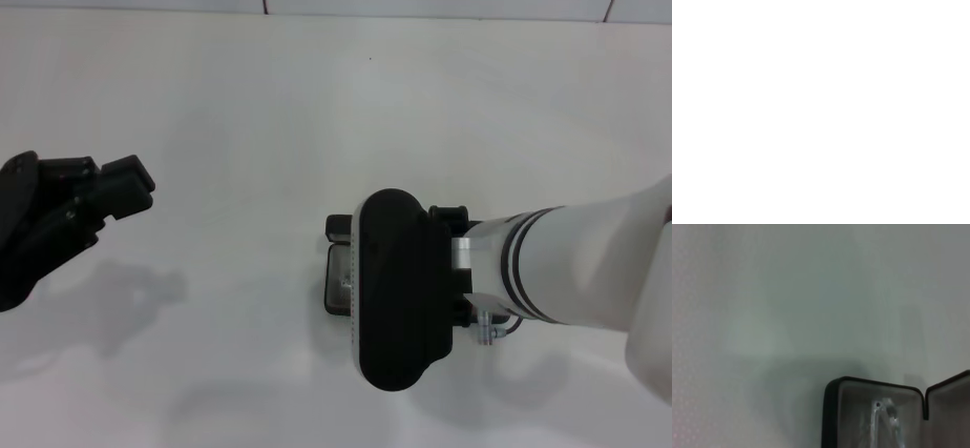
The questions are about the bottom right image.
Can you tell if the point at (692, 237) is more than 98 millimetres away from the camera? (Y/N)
Y.

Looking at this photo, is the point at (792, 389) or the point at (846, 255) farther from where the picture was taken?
The point at (846, 255).

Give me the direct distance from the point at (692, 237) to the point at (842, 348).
About 101 millimetres.

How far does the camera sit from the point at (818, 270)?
About 225 millimetres.

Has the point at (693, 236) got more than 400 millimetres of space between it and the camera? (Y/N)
N.

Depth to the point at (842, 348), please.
About 219 millimetres.

